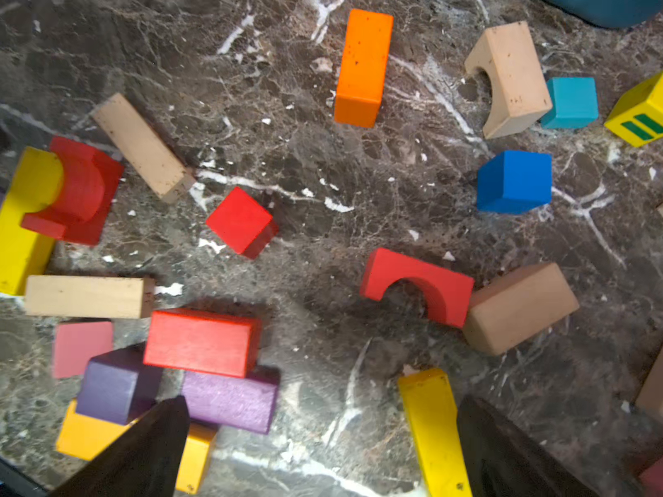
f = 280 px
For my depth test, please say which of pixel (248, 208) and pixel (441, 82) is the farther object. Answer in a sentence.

Pixel (441, 82) is more distant.

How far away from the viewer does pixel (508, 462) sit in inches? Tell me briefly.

Looks like 2.8 in.

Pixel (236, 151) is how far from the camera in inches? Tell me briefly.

Roughly 8.0 in.

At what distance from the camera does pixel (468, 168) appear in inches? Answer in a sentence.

Pixel (468, 168) sits about 8.3 in away.

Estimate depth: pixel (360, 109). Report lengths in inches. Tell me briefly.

7.5 in.

